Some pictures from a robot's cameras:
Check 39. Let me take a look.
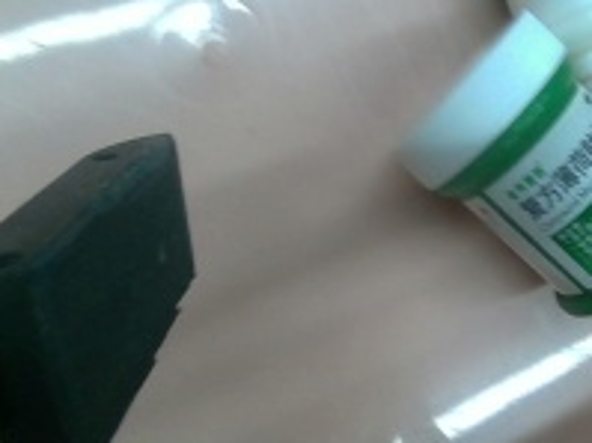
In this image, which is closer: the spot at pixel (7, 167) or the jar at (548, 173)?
the jar at (548, 173)

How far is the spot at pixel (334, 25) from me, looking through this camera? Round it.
about 15 centimeters

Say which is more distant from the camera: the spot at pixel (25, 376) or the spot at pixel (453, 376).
the spot at pixel (453, 376)

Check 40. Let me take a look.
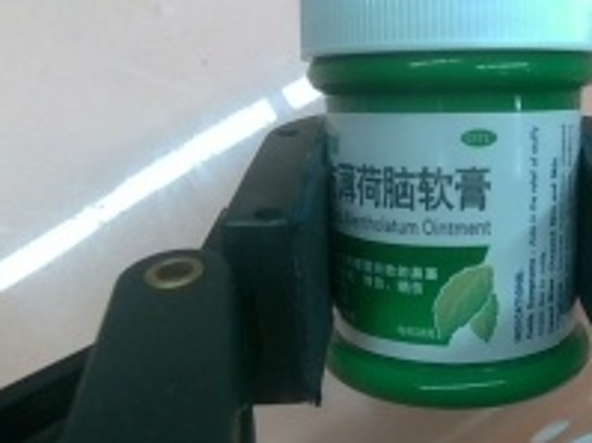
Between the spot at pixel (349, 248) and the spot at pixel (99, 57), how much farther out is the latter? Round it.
about 8 centimeters

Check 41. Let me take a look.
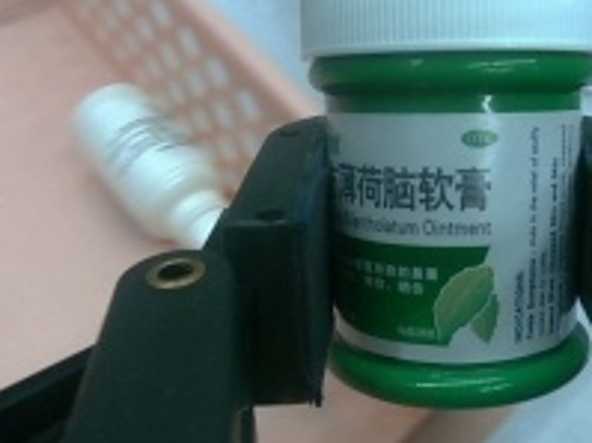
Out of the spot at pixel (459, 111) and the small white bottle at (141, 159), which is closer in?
the spot at pixel (459, 111)

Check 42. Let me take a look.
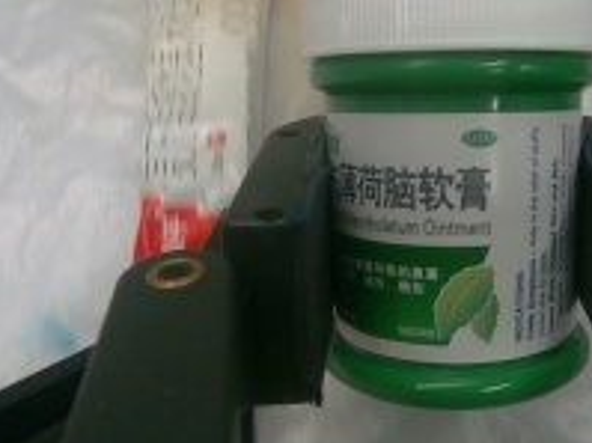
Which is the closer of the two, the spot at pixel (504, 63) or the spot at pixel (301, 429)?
the spot at pixel (504, 63)

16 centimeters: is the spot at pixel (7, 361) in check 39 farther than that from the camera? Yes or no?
no

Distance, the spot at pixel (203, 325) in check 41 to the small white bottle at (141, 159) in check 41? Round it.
about 16 centimeters

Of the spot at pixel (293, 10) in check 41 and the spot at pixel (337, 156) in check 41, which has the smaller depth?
the spot at pixel (337, 156) in check 41

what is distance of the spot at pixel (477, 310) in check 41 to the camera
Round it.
about 8 centimeters

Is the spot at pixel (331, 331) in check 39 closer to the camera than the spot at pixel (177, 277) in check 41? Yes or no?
no

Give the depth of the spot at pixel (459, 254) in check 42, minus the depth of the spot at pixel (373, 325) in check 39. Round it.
-6 centimeters

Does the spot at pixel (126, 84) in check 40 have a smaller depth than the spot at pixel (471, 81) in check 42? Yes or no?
no

